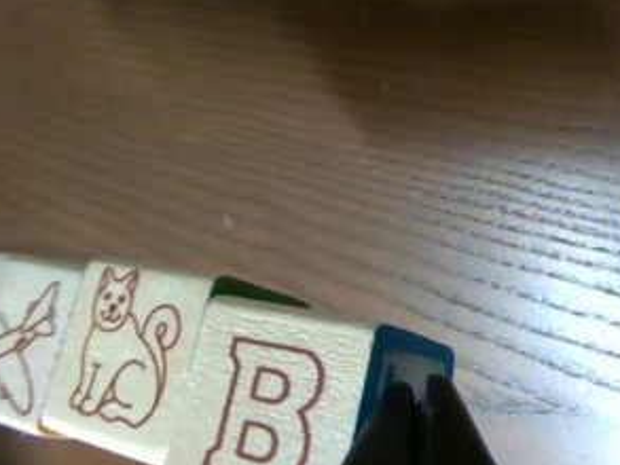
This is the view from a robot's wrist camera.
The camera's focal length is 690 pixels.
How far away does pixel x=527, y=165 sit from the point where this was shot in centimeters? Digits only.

17.1

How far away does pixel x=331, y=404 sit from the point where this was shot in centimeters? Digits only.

9.8

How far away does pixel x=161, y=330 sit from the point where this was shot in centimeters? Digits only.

11.9

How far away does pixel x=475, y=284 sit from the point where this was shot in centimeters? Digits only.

19.1

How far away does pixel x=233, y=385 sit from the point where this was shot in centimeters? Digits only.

10.7

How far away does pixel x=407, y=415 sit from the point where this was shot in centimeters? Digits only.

8.1

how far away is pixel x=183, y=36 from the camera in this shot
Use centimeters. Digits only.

23.3

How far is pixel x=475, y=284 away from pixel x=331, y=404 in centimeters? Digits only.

10.4

